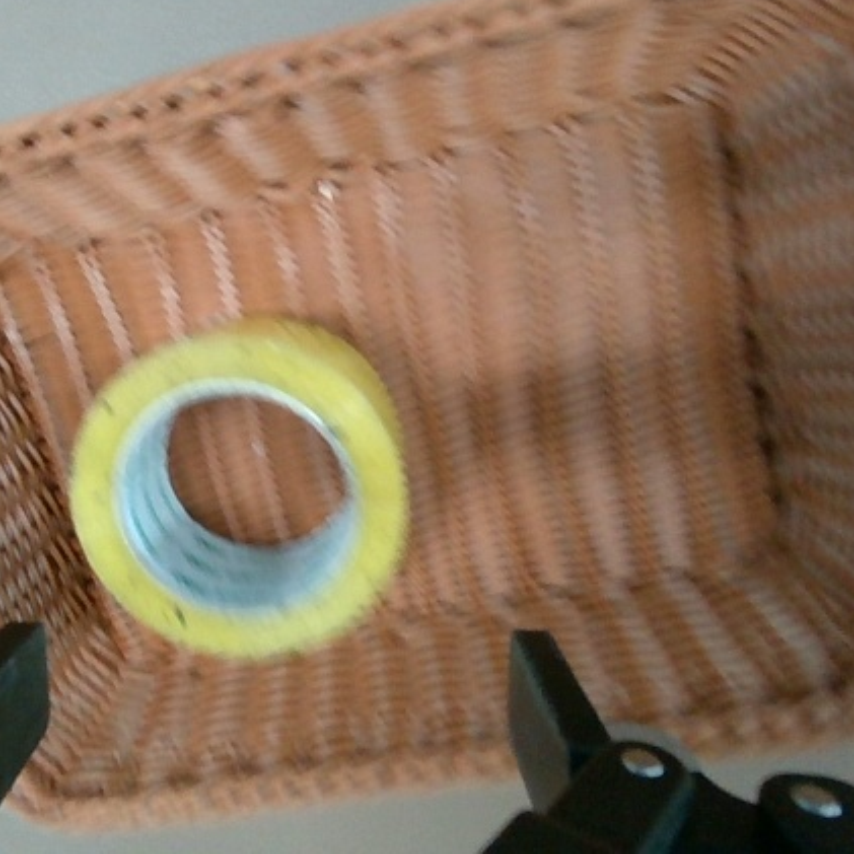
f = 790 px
Prompt: Is the tape at (x=252, y=627) more than 2 inches wide from edge to edge?
Response: yes

Prompt: Which way does the tape at (x=252, y=627) need to move, left or right, to be horizontally centred in the photo?
Response: right

